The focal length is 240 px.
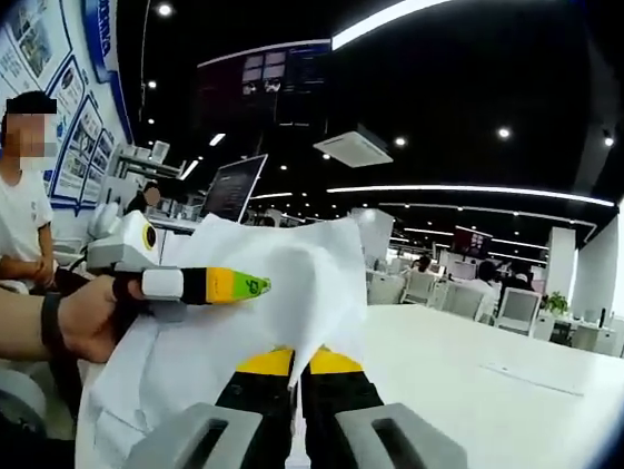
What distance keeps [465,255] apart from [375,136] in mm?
2106

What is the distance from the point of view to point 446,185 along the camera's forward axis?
3.841 metres

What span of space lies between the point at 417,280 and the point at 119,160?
605.7 cm

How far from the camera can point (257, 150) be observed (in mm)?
819

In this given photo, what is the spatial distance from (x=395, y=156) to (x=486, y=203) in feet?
8.634

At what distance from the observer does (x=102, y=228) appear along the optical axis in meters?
0.156

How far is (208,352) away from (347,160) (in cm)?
394.8

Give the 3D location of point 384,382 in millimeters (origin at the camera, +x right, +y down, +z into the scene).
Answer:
(99, 195, 255)

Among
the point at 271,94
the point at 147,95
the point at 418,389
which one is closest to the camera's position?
the point at 418,389

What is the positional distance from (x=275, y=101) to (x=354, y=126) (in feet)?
8.442

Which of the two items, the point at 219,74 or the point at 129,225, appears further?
the point at 219,74

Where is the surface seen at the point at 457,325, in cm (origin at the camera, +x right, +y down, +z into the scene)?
(53.3, 32.1, 68.0)

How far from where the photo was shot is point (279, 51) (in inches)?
24.93

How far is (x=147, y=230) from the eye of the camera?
0.627 feet

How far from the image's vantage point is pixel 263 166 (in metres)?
0.650

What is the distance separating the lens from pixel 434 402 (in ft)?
0.671

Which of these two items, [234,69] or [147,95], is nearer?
[234,69]

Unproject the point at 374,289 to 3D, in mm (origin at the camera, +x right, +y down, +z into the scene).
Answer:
(1010, 870, 3612)

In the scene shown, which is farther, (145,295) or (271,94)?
(271,94)

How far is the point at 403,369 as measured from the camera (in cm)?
30.5

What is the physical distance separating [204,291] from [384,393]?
23.7cm

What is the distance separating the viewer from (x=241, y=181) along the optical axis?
2.271 ft

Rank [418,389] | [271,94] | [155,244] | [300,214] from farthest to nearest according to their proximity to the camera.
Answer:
[300,214]
[271,94]
[418,389]
[155,244]
